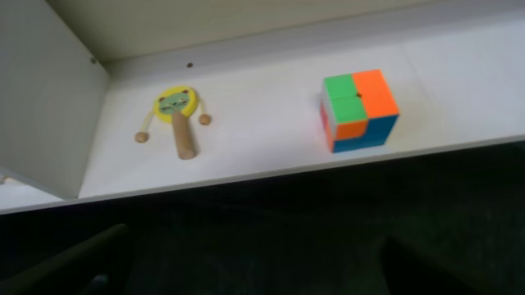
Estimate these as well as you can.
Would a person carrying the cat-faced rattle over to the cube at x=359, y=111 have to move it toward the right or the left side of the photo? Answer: right
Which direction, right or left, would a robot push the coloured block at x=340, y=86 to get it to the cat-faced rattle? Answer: left
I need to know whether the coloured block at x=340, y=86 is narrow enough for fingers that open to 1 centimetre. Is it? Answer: no
